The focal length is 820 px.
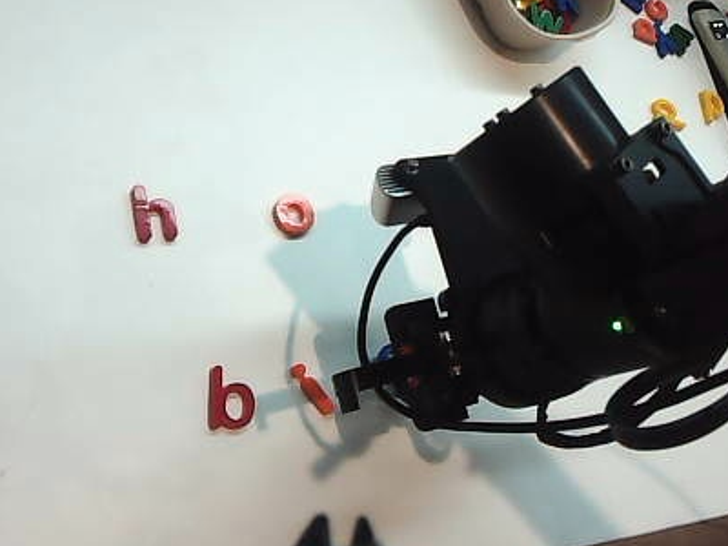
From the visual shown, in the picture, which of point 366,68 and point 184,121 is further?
point 366,68

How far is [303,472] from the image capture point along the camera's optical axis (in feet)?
1.471

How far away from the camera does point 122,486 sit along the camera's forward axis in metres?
0.410

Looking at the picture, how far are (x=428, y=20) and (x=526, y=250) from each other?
0.354 metres

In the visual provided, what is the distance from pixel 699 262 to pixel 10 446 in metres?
0.312

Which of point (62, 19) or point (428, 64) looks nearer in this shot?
point (62, 19)

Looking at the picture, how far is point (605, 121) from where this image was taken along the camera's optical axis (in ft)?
0.926

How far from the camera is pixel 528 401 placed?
0.364 m

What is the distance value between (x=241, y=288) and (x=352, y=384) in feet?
0.445

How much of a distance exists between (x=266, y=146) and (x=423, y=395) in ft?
0.674

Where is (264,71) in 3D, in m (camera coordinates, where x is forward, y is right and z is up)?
(0.525, -0.063, 0.128)

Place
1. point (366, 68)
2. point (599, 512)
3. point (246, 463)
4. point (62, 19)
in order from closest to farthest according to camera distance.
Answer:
point (246, 463)
point (62, 19)
point (599, 512)
point (366, 68)

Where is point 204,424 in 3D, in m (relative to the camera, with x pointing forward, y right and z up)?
(0.435, -0.081, -0.077)

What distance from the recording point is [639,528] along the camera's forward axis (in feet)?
1.722

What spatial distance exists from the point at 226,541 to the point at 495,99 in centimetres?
35.9

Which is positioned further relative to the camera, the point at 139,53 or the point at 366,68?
the point at 366,68

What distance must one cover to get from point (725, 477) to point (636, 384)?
32.6cm

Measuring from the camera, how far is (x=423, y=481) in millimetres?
474

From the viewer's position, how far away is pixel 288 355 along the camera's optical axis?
0.467 m

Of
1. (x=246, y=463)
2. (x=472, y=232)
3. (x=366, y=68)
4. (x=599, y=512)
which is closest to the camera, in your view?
(x=472, y=232)

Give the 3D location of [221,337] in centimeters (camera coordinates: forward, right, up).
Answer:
(45.4, -7.6, -3.4)

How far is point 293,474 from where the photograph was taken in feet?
1.462

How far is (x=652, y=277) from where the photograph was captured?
0.883 ft
